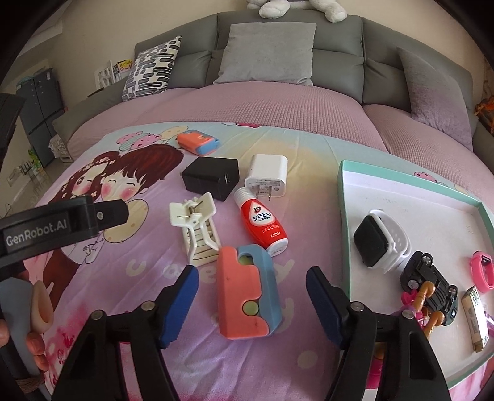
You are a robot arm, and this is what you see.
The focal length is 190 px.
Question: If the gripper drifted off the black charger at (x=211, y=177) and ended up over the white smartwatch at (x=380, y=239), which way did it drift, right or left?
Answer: right

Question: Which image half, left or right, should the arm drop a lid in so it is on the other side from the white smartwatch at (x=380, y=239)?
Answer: left

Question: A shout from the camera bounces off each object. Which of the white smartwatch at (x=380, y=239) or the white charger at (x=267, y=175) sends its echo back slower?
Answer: the white charger

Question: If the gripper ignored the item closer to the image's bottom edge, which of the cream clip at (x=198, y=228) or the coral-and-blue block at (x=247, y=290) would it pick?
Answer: the cream clip

